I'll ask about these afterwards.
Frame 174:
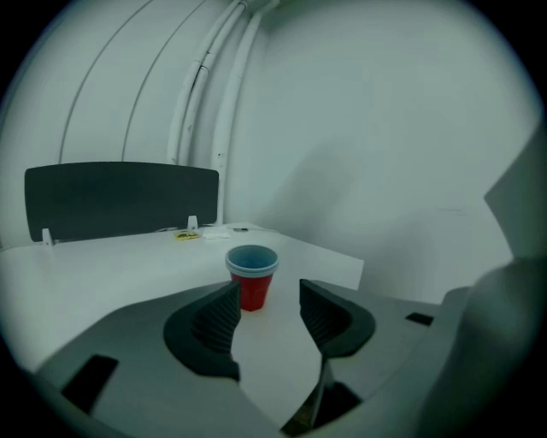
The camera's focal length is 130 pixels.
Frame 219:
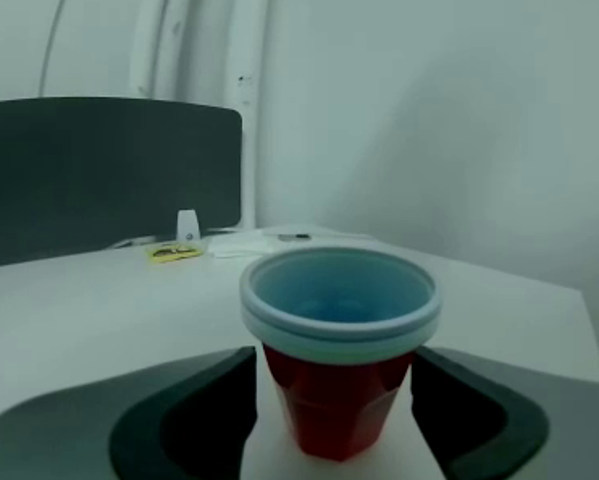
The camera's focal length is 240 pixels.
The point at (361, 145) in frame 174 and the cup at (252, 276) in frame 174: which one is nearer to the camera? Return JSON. {"answer": "cup at (252, 276) in frame 174"}
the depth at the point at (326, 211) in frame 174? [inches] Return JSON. {"answer_in": 20.3}
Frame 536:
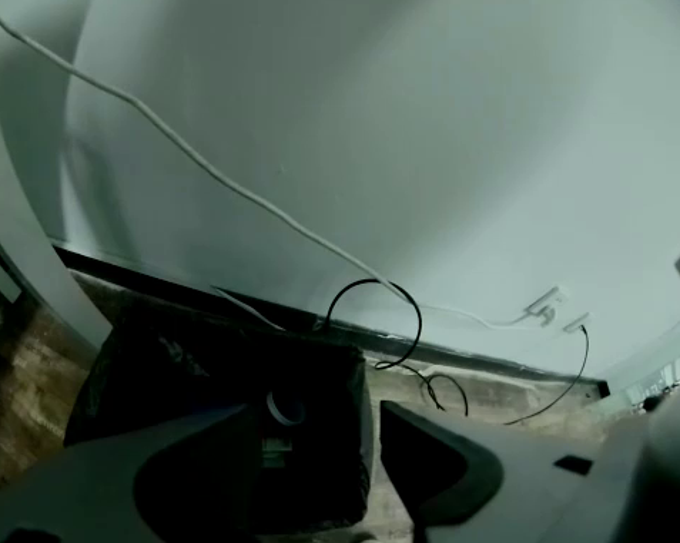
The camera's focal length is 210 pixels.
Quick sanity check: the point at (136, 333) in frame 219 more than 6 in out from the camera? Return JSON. {"answer": true}
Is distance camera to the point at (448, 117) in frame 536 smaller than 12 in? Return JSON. {"answer": true}
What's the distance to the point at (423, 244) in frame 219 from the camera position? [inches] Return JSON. {"answer_in": 18.5}
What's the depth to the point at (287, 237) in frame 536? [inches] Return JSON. {"answer_in": 12.8}
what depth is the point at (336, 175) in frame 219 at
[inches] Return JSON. {"answer_in": 24.4}
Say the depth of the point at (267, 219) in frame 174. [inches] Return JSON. {"answer_in": 28.0}
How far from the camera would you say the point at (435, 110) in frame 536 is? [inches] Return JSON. {"answer_in": 7.7}
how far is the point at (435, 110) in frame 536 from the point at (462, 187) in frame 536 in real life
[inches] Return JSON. {"answer_in": 4.0}
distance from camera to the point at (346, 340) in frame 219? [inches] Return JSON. {"answer_in": 2.4}
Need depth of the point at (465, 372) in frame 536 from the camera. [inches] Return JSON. {"answer_in": 25.6}
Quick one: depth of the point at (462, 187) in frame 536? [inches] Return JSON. {"answer_in": 10.1}
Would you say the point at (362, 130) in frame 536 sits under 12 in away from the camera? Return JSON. {"answer": true}
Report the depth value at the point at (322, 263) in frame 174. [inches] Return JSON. {"answer_in": 13.3}
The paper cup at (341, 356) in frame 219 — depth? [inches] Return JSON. {"answer_in": 2.4}
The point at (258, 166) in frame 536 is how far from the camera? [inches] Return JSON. {"answer_in": 9.6}
